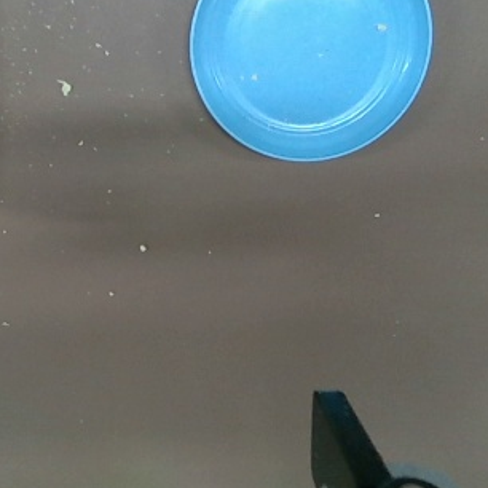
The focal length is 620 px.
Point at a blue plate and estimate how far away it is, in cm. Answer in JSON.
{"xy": [313, 19], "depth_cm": 52.0}
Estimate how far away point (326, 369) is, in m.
0.625
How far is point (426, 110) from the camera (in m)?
0.546
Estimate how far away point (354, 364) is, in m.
0.622
